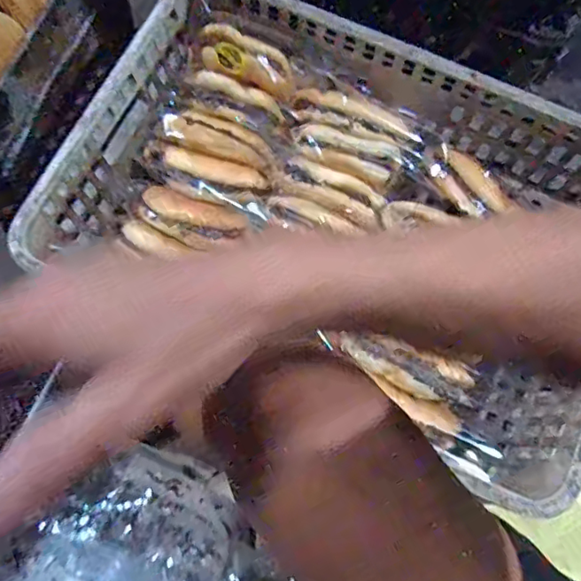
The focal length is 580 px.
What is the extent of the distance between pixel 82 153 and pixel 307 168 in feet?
0.826

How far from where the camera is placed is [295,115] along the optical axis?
73.8 cm

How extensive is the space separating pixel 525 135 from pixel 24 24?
1.963 ft

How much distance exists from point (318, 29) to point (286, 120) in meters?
0.113

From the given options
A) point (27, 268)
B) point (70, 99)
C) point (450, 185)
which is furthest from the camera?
point (70, 99)

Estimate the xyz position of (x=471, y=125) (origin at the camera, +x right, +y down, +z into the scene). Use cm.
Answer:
(22.3, -20.3, 71.6)

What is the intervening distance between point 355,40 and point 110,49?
353mm

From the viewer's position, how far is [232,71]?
701 mm

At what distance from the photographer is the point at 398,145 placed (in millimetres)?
717

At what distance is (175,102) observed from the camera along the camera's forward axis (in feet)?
2.348

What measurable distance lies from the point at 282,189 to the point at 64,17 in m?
0.349

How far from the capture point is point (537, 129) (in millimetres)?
686

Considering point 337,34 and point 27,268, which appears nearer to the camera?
point 27,268

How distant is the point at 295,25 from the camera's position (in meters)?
0.689

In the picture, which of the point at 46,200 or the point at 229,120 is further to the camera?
the point at 229,120

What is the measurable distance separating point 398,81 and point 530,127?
165 millimetres

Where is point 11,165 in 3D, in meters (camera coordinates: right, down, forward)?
(-0.329, -0.148, 0.686)

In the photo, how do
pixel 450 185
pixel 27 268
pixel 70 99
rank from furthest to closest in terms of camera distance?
pixel 70 99 > pixel 450 185 > pixel 27 268

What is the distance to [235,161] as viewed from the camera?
2.283 feet

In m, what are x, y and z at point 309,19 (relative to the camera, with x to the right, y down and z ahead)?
(0.022, -0.318, 0.682)

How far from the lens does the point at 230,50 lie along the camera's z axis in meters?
0.700

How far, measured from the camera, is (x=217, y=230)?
0.674 metres

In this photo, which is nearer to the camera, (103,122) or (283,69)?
(103,122)
